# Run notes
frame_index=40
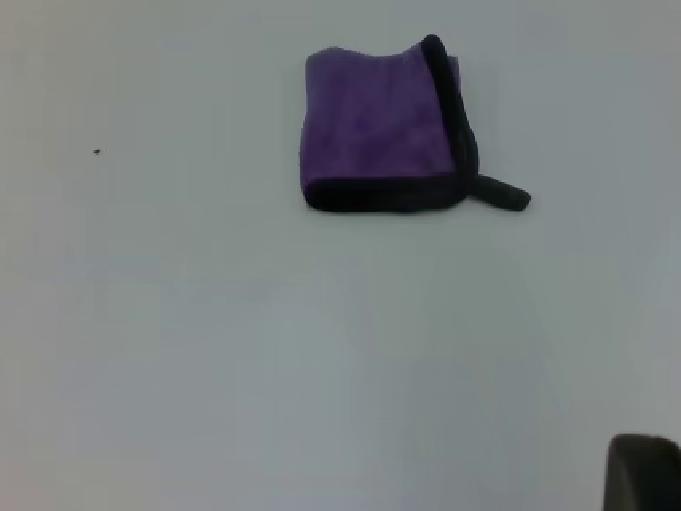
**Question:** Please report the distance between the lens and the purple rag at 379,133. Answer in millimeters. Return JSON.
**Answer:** {"estimate_mm": 584}

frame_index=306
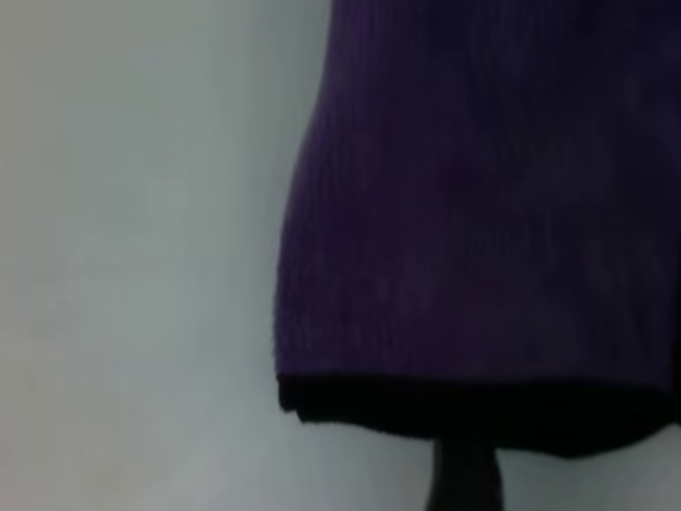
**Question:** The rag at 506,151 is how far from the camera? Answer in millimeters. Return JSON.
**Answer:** {"estimate_mm": 224}

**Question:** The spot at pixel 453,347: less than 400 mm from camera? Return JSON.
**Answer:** {"estimate": true}

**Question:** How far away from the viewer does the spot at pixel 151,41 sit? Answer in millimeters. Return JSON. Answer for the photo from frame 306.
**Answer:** {"estimate_mm": 225}

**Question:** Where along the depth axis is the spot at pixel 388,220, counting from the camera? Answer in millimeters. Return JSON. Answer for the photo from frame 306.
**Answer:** {"estimate_mm": 224}

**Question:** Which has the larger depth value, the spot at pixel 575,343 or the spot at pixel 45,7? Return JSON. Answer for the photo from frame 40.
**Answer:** {"estimate": "spot at pixel 45,7"}

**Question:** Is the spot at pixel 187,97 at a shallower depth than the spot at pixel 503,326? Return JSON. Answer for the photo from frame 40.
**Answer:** {"estimate": false}

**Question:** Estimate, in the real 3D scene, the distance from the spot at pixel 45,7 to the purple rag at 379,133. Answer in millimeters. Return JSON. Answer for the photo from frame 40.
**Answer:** {"estimate_mm": 248}

